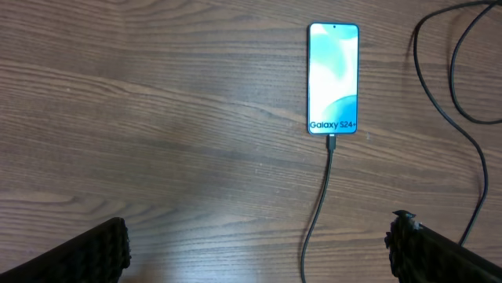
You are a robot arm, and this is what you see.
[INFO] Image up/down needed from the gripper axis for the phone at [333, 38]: up
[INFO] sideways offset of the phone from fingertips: right: 5 inches
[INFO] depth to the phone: 14 inches
